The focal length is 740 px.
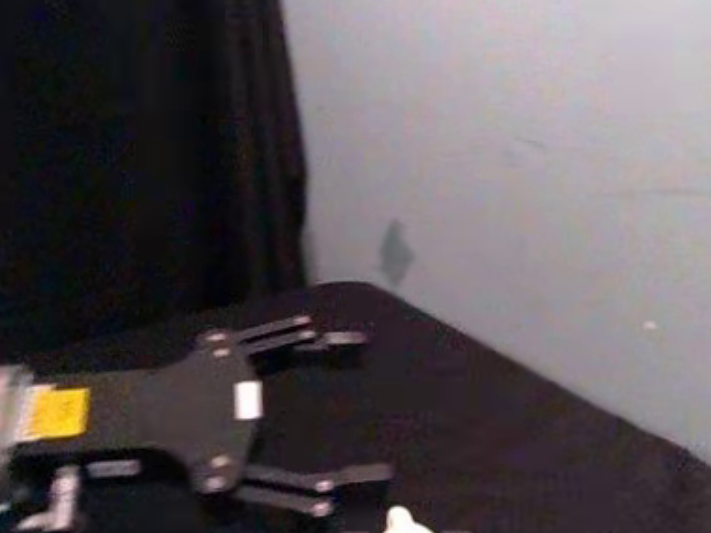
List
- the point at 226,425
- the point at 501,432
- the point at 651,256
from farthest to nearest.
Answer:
the point at 501,432 > the point at 651,256 > the point at 226,425

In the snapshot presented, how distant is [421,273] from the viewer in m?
0.73

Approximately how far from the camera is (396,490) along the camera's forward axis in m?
0.46

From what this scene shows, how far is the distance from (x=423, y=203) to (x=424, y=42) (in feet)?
0.48

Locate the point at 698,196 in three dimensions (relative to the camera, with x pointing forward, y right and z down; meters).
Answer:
(0.431, 0.201, -0.041)

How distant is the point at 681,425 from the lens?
474mm

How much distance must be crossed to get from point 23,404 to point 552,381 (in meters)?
0.40

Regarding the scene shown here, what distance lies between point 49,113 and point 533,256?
22.14 inches

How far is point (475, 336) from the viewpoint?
26.48 inches

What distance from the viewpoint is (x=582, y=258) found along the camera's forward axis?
52.8 centimetres

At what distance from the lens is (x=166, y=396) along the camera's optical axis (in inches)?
12.04

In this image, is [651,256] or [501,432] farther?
[501,432]

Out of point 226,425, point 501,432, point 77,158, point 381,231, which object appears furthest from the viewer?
point 77,158

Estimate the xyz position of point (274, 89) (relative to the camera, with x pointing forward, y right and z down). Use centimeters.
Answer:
(89.3, -9.5, -20.8)

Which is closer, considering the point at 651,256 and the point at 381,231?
the point at 651,256

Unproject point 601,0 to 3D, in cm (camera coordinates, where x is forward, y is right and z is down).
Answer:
(46.7, 15.3, -16.5)

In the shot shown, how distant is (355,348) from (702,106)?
0.805 feet

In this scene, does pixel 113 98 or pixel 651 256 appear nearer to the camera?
pixel 651 256

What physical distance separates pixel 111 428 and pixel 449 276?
44.5 centimetres

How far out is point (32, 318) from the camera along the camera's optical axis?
87.3 centimetres

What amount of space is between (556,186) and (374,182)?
0.28 metres

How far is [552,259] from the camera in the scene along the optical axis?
55.8cm

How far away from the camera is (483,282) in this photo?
0.65m
